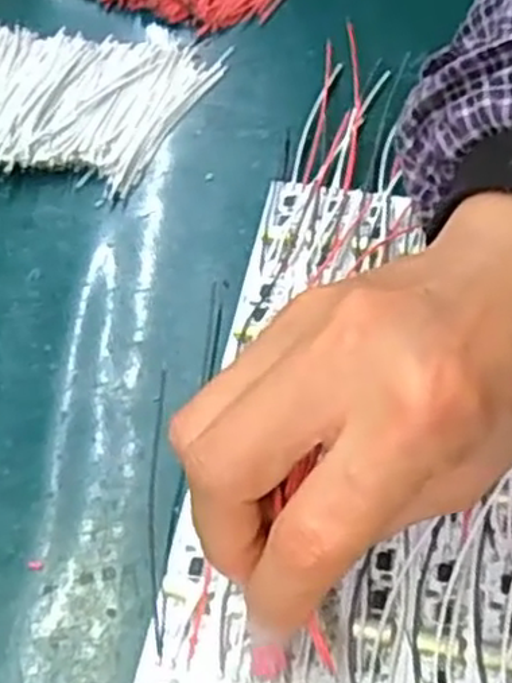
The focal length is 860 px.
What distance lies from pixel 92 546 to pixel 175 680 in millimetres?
47

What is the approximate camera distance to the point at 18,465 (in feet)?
0.941

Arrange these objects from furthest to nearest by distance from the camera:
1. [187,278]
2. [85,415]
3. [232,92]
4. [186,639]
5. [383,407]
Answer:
[232,92]
[187,278]
[85,415]
[186,639]
[383,407]

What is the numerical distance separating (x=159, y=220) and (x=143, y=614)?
152 mm

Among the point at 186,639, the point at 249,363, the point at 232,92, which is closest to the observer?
the point at 249,363

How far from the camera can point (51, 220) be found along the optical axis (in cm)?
34.8

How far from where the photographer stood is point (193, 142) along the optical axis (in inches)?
14.57

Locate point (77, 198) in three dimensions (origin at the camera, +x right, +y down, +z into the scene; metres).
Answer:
(-0.074, -0.060, 0.356)

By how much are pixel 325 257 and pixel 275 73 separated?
120mm

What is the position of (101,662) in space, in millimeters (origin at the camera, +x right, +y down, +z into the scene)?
(-42, 87, 252)

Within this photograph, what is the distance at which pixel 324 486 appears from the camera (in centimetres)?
20.4

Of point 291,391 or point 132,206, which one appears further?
point 132,206

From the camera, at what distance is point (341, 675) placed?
9.69 inches

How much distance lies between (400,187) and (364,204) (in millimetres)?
17

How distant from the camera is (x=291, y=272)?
32.5 cm

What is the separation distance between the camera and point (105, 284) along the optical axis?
327 mm

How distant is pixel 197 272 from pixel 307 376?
13.3 cm

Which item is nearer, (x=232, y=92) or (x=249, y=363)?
(x=249, y=363)

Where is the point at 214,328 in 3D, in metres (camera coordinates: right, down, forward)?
(-0.015, -0.006, 0.316)

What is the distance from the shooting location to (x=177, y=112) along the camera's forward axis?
38.0 centimetres

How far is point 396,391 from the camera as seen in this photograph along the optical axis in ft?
0.633

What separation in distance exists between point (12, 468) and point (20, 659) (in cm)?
5.9

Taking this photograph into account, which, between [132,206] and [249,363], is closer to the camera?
[249,363]
